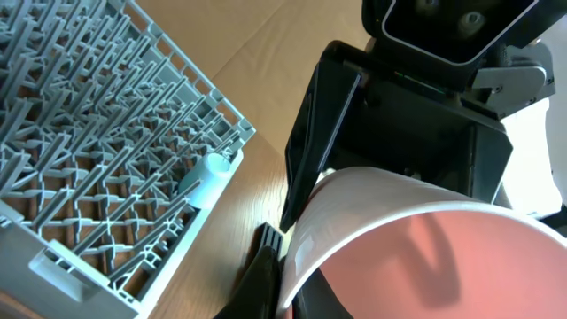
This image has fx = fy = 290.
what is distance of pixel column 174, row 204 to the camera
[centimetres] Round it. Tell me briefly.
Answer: Measured from the camera, pixel column 174, row 204 is 50 centimetres away.
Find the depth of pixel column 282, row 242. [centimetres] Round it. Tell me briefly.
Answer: The depth of pixel column 282, row 242 is 68 centimetres.
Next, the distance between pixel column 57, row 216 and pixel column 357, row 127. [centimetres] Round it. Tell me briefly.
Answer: Pixel column 357, row 127 lies at a distance from pixel column 57, row 216 of about 39 centimetres.
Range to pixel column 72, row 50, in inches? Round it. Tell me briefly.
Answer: The camera sees pixel column 72, row 50 at a depth of 19 inches.
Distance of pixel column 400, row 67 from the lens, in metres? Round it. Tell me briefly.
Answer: Pixel column 400, row 67 sits 0.15 metres from the camera.
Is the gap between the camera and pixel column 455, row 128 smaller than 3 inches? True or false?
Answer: False
